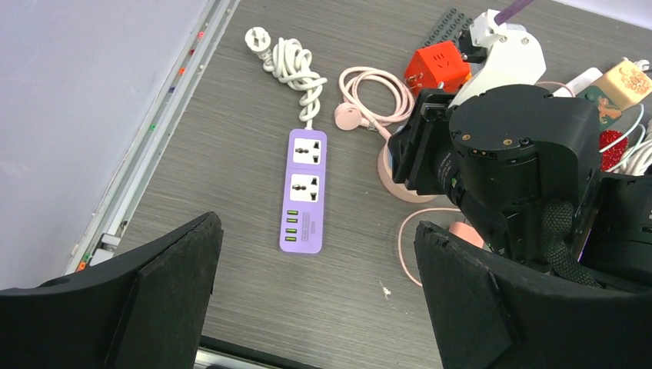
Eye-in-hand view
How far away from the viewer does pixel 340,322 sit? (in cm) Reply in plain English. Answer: Looks like 38.7 cm.
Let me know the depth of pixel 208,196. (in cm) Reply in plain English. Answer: It's about 41.8 cm away.
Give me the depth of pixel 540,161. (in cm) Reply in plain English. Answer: It's roughly 16.8 cm from the lens.
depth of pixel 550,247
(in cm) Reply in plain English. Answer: 19.4 cm from the camera.
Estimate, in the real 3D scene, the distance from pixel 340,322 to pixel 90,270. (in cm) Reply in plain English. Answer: About 34.2 cm apart.
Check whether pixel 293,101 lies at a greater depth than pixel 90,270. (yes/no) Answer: Yes
